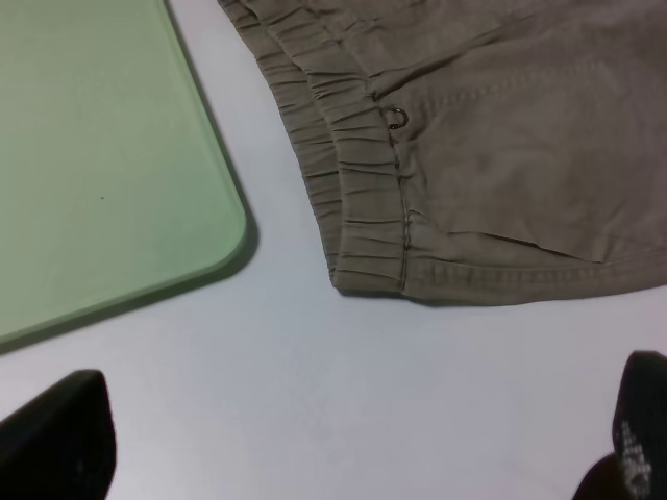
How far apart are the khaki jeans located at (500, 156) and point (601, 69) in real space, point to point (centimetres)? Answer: Estimated: 9.3cm.
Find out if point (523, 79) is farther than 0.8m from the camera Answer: No
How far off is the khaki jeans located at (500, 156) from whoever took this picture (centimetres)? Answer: Its depth is about 43.8cm.
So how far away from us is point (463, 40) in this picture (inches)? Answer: 19.0in or so.
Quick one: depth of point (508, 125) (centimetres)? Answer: 45.3cm.
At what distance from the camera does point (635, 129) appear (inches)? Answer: 16.6in.
